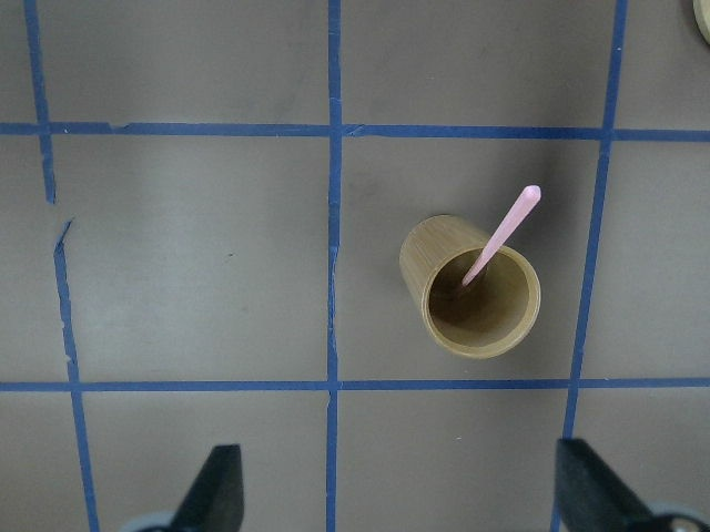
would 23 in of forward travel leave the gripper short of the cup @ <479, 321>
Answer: no
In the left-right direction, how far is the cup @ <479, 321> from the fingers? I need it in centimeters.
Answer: Approximately 8 cm right.
